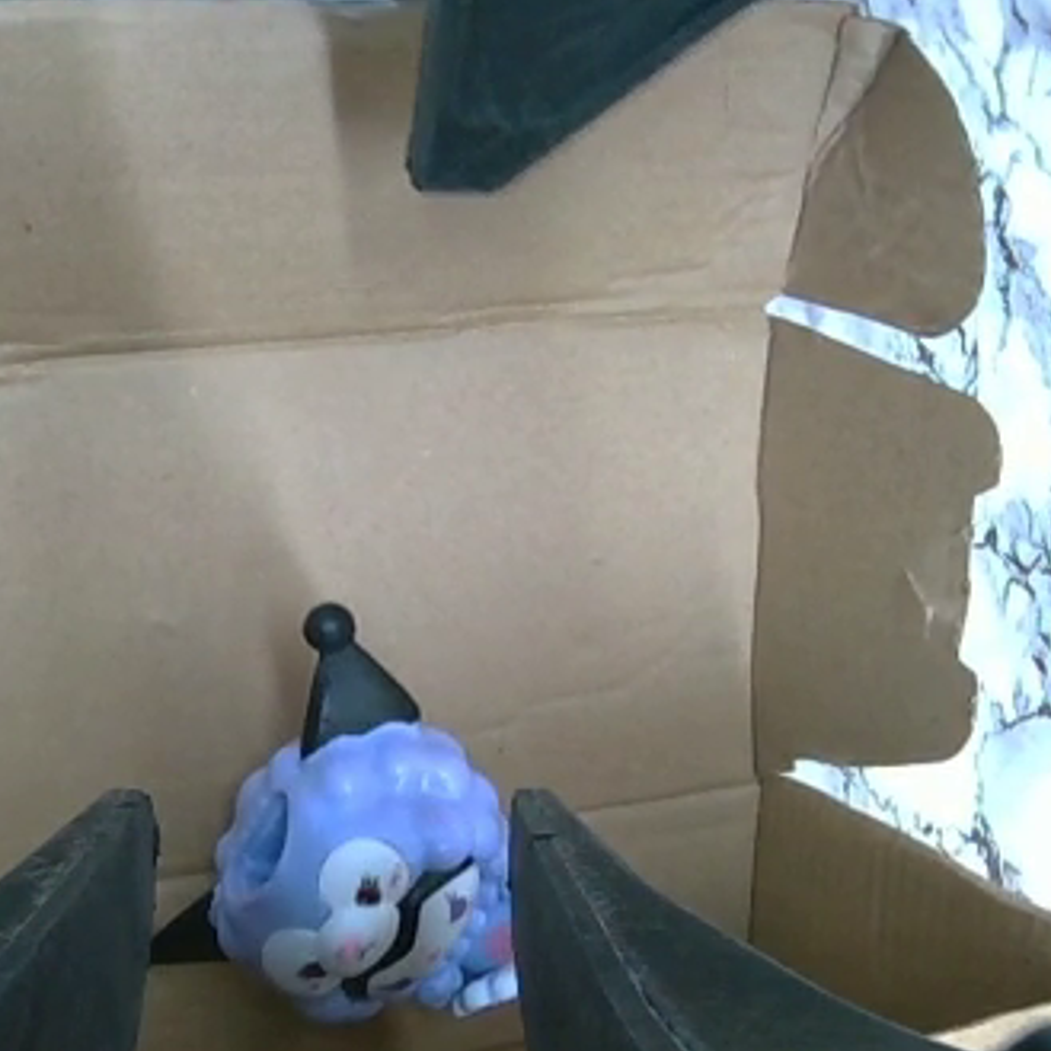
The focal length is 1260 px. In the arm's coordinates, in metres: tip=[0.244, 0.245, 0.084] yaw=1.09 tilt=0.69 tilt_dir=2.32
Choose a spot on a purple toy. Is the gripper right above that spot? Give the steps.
Purple toy: at (359, 860)
Where the gripper would land: (232, 678)
Offset right in the picture: about 0.011 m
Offset up in the picture: about -0.018 m
Picture right, in the arm's axes = (cos(yaw), sin(yaw)) = (cos(1.09), sin(1.09)) = (0.462, 0.887)
Picture up, in the arm's axes = (-sin(yaw), cos(yaw)) = (-0.887, 0.462)
Move = offset right * picture right + offset up * picture up = 0.011 * (0.462, 0.887) + (-0.018) * (-0.887, 0.462) = (0.021, 0.001) m
New position = tip + move = (0.244, 0.245) + (0.021, 0.001) = (0.265, 0.246) m
Length of the move = sqrt(0.021^2 + 0.001^2) = 0.021 m
Lined up (within 0.02 m)? 0.021 >= 0.02, so no
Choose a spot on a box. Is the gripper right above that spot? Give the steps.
Box: at (97, 333)
Where the gripper would land: (232, 678)
Offset right in the picture: about -0.020 m
Offset up in the picture: about 0.057 m
Picture right, in the arm's axes = (cos(yaw), sin(yaw)) = (cos(1.09), sin(1.09)) = (0.462, 0.887)
Picture up, in the arm's axes = (-sin(yaw), cos(yaw)) = (-0.887, 0.462)
Move = offset right * picture right + offset up * picture up = -0.020 * (0.462, 0.887) + 0.057 * (-0.887, 0.462) = (-0.060, 0.009) m
New position = tip + move = (0.244, 0.245) + (-0.060, 0.009) = (0.184, 0.254) m
Length of the move = sqrt((-0.060)^2 + 0.009^2) = 0.061 m
Lined up (within 0.02 m)? 0.061 >= 0.02, so no
